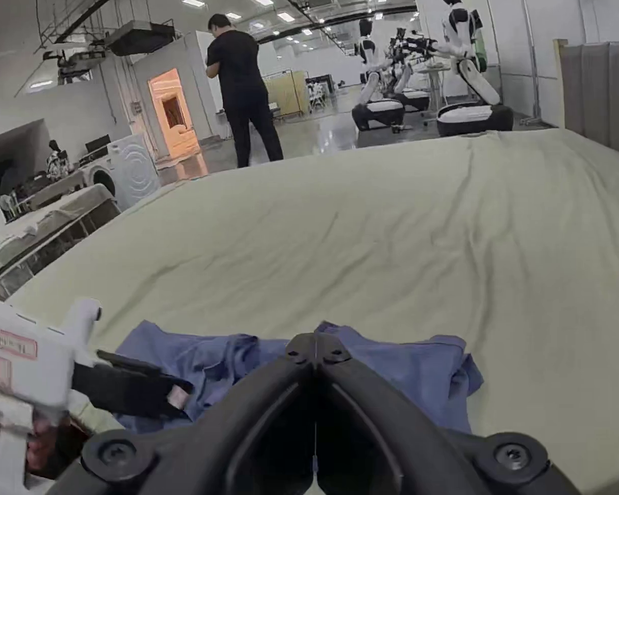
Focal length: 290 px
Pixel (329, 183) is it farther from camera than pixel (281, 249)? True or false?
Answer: true
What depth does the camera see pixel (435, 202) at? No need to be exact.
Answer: 56 cm
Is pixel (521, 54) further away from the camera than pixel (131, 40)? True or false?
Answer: false
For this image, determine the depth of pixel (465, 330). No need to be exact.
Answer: 29 cm
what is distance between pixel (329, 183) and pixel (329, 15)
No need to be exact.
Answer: 830 cm
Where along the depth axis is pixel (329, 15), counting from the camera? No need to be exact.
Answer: 625 cm
